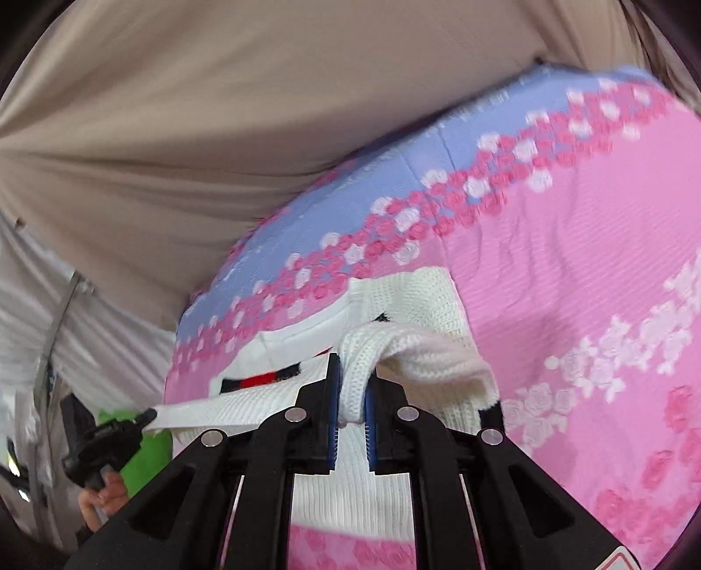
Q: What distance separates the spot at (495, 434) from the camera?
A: Close to 6.6 cm.
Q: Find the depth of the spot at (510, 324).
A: About 22.0 cm.
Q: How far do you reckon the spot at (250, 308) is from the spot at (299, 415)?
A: That's roughly 48.2 cm.
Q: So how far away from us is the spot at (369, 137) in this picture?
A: It's 46.4 cm away.
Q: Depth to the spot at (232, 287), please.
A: It's 63.3 cm away.
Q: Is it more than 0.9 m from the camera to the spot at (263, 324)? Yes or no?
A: No.
